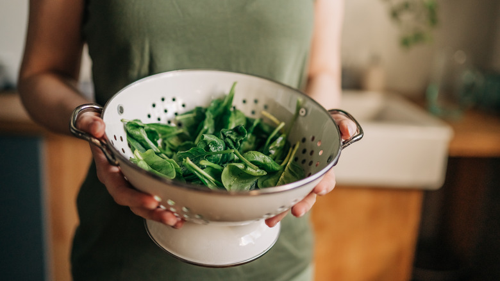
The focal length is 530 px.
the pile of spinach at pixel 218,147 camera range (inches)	25
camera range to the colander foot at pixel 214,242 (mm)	583
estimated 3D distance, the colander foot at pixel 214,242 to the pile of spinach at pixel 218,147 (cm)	11
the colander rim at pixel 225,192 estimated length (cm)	22
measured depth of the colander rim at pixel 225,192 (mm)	476
